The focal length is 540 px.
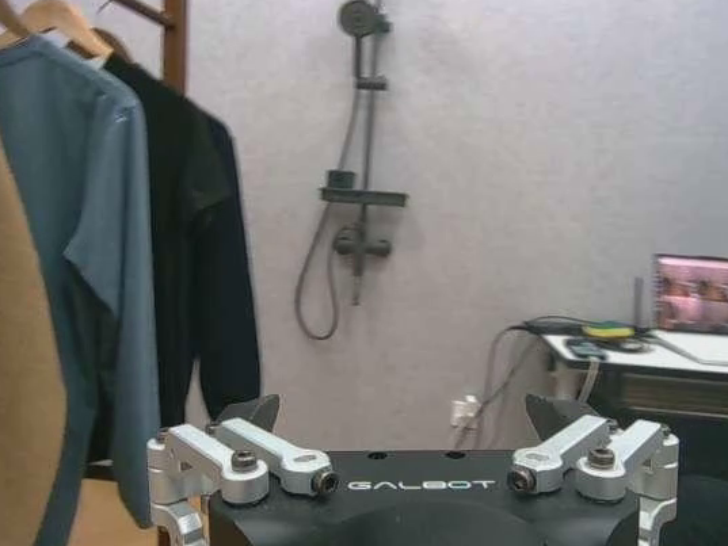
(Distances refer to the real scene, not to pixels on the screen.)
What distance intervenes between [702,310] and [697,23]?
0.906 m

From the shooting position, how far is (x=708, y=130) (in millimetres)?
1676

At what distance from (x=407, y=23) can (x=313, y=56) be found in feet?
1.073

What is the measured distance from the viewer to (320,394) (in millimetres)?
1906

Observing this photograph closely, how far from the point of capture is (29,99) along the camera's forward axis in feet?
2.380

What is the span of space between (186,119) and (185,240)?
189 mm

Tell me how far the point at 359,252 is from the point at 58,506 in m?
1.171

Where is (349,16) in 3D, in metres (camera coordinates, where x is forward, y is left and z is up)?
(1.578, 0.043, 0.753)

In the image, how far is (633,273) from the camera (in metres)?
1.744

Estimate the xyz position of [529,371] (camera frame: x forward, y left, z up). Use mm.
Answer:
(1777, -557, -333)

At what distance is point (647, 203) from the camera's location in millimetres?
1718

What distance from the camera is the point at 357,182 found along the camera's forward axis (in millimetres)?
1808

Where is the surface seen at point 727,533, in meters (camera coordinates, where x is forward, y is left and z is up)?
(0.845, -0.595, -0.426)

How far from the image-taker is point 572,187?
174.3 centimetres

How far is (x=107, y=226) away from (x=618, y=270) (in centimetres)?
156.7

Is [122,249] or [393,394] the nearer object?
[122,249]

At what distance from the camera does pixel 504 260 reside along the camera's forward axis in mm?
1789

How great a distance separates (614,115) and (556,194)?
30.7 cm

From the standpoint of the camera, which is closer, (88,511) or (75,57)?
(75,57)

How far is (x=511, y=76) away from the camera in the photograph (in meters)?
1.735
